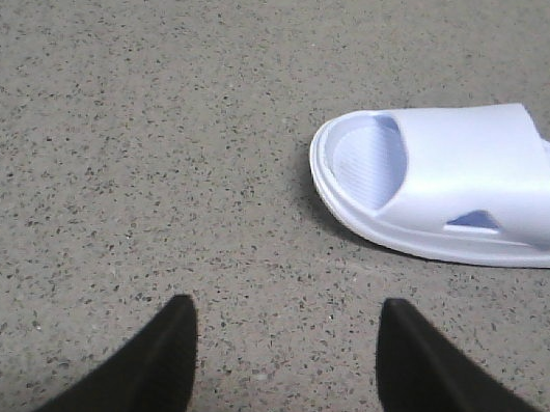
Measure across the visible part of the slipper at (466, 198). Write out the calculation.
True size ≈ 9.1 cm
Endpoints: (464, 261), (470, 108)
Apparent size = √((470 − 464)² + (261 − 108)²) = 153 px
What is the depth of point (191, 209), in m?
0.27
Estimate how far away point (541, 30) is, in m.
0.49
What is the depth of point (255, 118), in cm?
32.6
